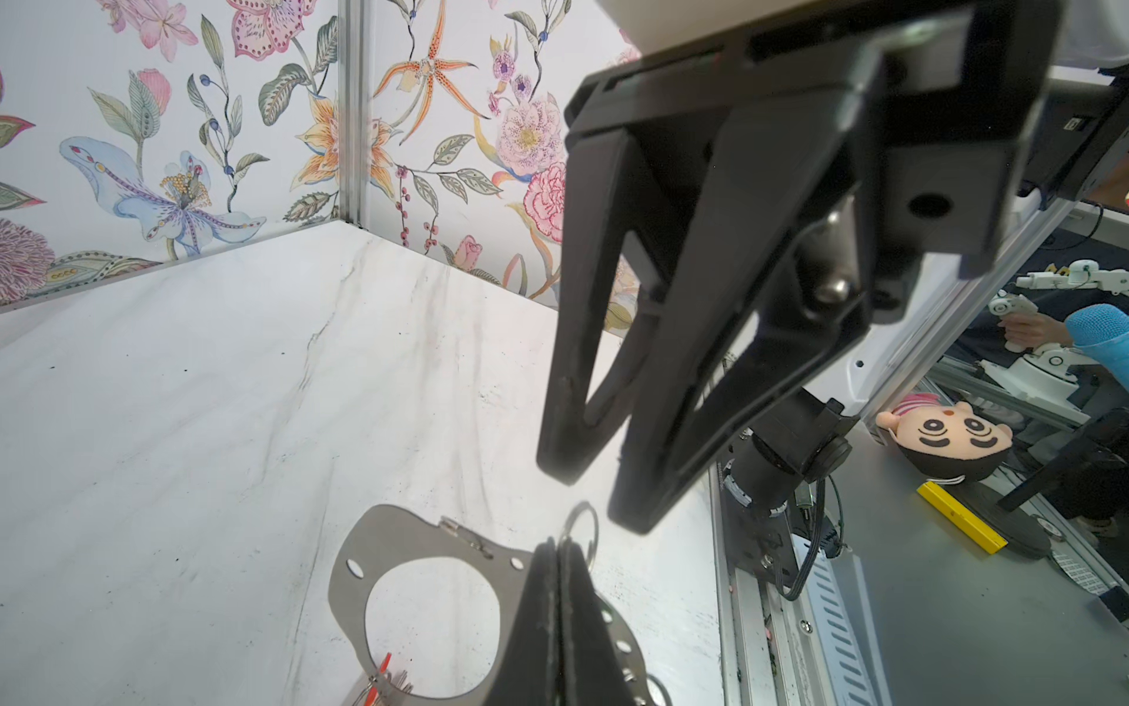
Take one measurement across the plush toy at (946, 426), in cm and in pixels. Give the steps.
True size ≈ 11.8 cm
Opposite edges: (921, 471), (961, 401)
Size in the image = √((961 − 921)² + (471 − 401)²) = 81 px
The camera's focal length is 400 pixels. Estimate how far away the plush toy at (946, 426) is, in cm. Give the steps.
Depth = focal length × true size ÷ size in the image = 400 × 11.8 ÷ 81 = 58.3 cm
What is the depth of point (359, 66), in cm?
67.6
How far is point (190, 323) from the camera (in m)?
0.429
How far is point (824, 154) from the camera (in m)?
0.064
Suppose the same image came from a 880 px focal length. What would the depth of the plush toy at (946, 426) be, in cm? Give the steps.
Depth = focal length × true size ÷ size in the image = 880 × 11.8 ÷ 81 = 128.2 cm
